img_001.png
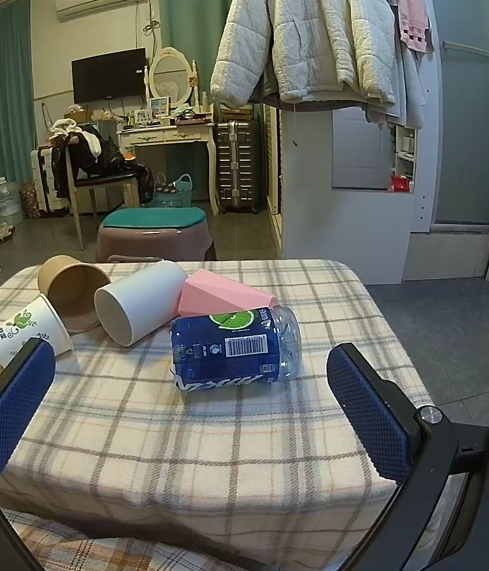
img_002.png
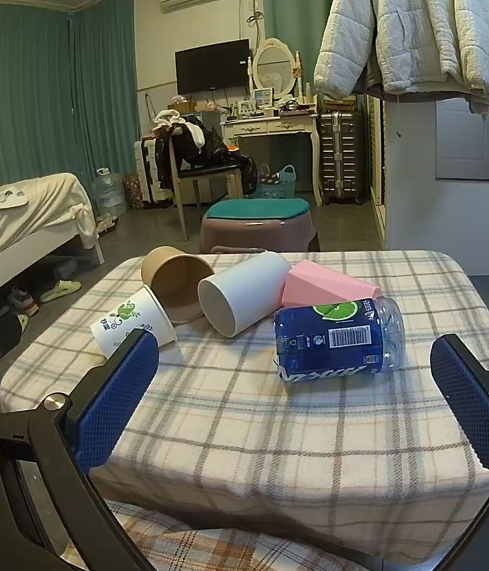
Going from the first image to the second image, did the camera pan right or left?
left
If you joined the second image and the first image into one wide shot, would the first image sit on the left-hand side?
no
